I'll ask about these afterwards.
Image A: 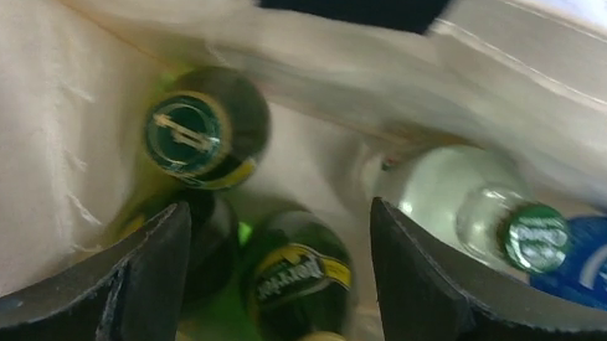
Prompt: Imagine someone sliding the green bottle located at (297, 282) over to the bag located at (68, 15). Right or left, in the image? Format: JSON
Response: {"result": "left"}

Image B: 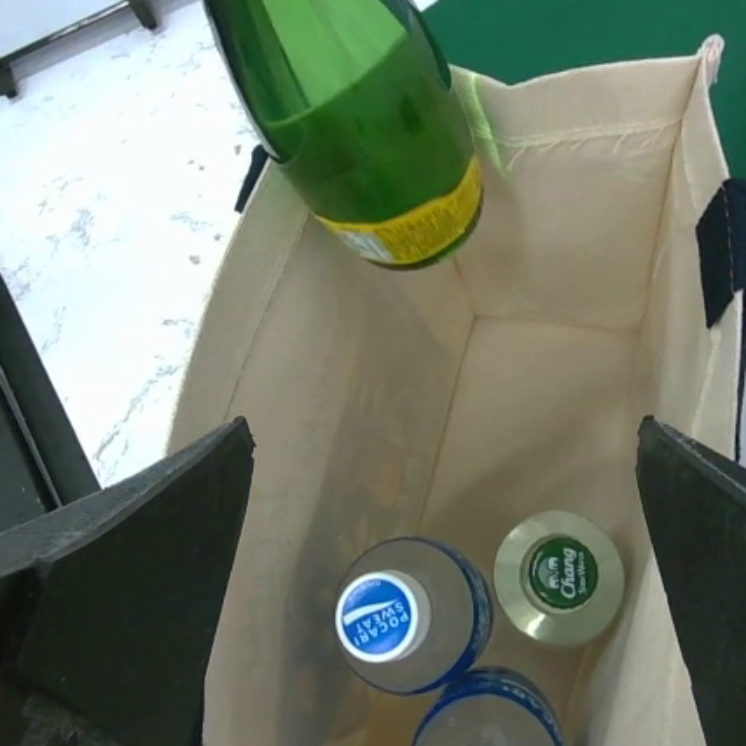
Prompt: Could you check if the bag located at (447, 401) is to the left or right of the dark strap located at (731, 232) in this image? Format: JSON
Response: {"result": "left"}

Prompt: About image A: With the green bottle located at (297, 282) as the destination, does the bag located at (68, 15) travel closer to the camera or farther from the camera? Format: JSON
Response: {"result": "farther"}

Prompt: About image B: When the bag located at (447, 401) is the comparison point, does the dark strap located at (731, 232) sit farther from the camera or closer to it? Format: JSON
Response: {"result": "closer"}

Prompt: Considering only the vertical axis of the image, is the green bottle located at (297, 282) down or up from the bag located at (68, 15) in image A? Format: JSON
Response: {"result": "down"}

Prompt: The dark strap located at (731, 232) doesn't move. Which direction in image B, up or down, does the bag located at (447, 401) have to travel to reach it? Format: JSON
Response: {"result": "up"}

